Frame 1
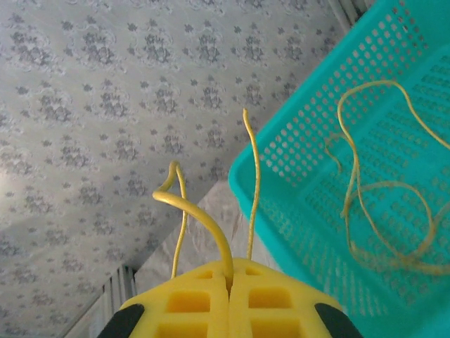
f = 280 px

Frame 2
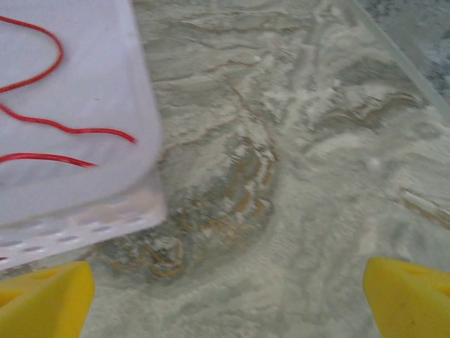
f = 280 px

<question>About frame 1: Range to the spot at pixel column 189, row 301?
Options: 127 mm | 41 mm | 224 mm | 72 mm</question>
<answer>72 mm</answer>
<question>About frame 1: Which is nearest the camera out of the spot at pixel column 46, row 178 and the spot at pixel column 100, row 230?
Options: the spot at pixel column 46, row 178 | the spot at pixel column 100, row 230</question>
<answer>the spot at pixel column 46, row 178</answer>
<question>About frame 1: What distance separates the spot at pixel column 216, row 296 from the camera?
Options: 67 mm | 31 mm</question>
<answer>67 mm</answer>
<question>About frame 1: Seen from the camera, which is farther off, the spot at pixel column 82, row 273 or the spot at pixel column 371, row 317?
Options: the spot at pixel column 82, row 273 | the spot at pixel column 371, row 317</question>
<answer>the spot at pixel column 82, row 273</answer>
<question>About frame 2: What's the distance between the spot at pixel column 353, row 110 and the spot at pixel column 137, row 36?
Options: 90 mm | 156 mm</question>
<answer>156 mm</answer>
